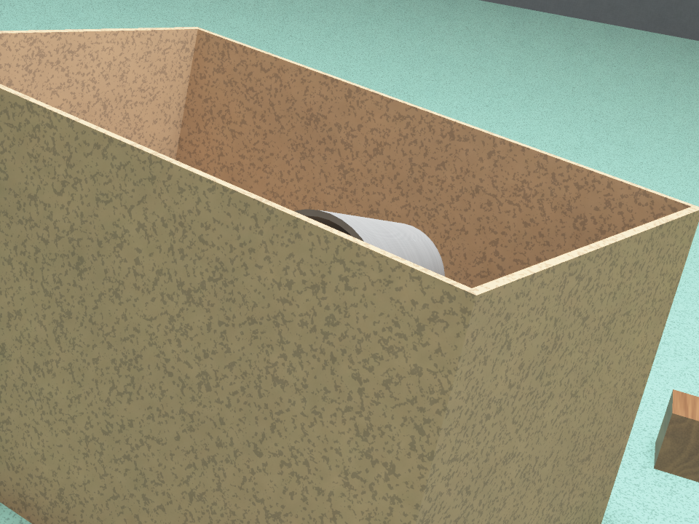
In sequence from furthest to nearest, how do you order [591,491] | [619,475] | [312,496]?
[619,475] > [591,491] > [312,496]

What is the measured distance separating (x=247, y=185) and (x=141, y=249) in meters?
0.293

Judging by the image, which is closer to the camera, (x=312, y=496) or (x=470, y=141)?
(x=312, y=496)

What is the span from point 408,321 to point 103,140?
180mm

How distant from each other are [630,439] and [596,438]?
0.797 ft

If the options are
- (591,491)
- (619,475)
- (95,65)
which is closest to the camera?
(591,491)

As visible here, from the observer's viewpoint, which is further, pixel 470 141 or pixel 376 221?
pixel 470 141

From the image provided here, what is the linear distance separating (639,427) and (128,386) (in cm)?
47.4

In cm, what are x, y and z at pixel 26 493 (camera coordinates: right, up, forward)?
(-17.1, -12.3, 66.4)

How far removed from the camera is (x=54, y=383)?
0.637 metres

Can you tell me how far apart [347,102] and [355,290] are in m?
0.317

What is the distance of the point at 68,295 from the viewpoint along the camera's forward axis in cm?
62.0

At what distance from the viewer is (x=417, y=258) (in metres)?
0.597

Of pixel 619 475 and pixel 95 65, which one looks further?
pixel 619 475

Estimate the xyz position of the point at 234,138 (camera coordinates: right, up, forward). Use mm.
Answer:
(-80, 86, 874)

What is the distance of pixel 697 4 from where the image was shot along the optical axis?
3353mm

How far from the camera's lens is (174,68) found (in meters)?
0.871

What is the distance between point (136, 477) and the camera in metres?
0.614

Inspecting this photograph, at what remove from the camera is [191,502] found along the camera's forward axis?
1.953 feet

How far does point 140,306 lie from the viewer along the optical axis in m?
0.593

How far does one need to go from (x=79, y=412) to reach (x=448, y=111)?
51.14 inches

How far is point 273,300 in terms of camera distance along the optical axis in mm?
546

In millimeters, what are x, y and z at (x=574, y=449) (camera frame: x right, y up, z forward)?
(119, -99, 667)
